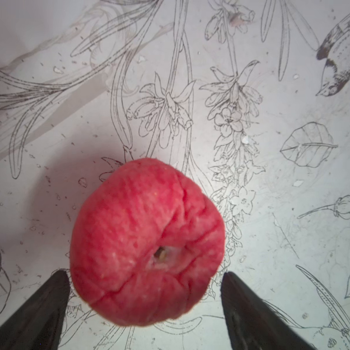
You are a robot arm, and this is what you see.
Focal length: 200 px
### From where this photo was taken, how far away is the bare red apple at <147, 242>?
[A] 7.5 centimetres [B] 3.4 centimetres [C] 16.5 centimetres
A

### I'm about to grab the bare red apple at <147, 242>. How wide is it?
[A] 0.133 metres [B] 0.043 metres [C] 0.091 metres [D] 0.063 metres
D

